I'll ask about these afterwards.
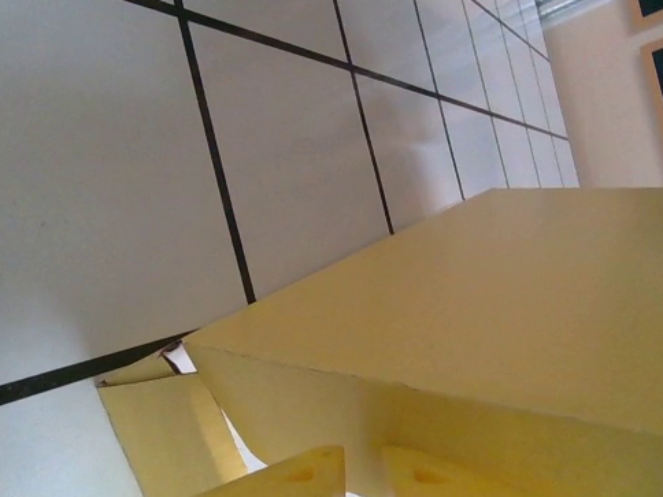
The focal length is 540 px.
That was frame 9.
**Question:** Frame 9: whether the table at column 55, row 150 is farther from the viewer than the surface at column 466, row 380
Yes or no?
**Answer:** Yes

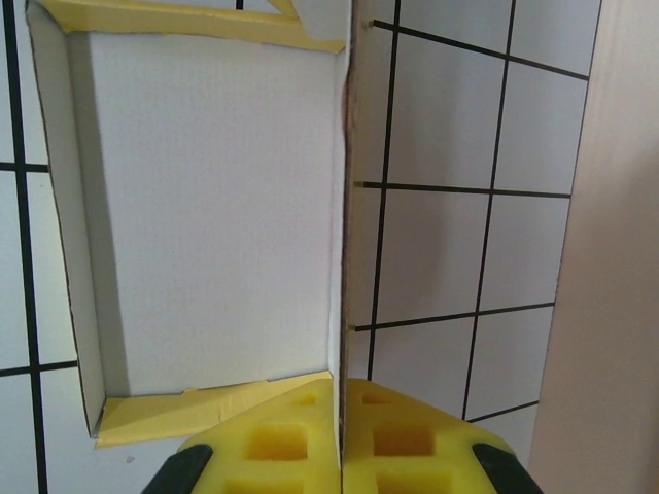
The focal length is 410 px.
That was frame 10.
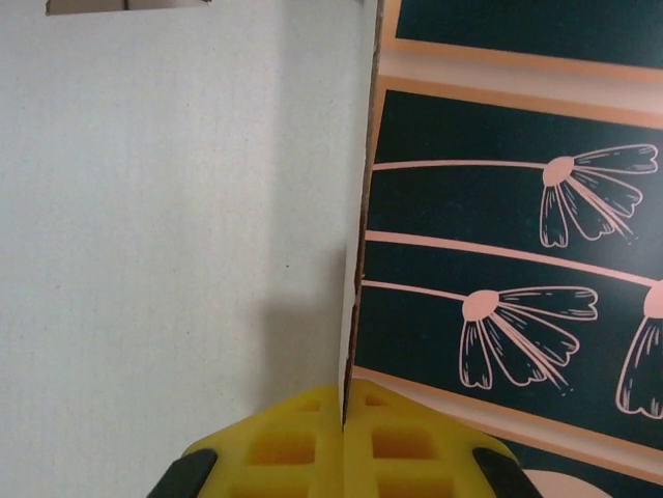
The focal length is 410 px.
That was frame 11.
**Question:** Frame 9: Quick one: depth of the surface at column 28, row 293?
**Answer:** 120 mm

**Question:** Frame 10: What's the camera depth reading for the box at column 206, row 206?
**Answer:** 224 mm

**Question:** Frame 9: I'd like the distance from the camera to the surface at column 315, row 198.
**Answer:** 214 mm

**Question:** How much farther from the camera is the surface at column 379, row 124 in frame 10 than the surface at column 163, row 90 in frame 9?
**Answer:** 100 mm

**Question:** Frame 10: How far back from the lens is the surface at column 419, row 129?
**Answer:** 279 mm

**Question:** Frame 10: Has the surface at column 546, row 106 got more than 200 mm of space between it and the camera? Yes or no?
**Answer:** Yes

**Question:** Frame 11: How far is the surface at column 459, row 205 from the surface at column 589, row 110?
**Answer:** 131 mm

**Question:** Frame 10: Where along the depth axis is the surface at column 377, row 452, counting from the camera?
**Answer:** 70 mm

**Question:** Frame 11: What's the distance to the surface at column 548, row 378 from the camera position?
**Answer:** 432 mm

